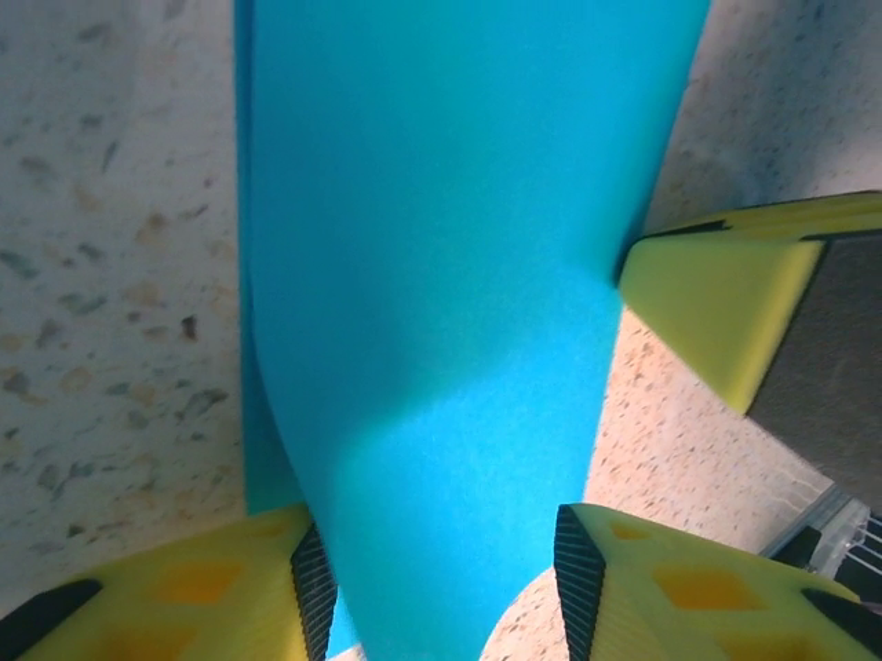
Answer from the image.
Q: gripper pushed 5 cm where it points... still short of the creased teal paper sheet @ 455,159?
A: No
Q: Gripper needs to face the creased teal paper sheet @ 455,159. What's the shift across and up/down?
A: The alignment correction needed for the creased teal paper sheet @ 455,159 in the tool frame is 0.1 cm right and 5.8 cm up.
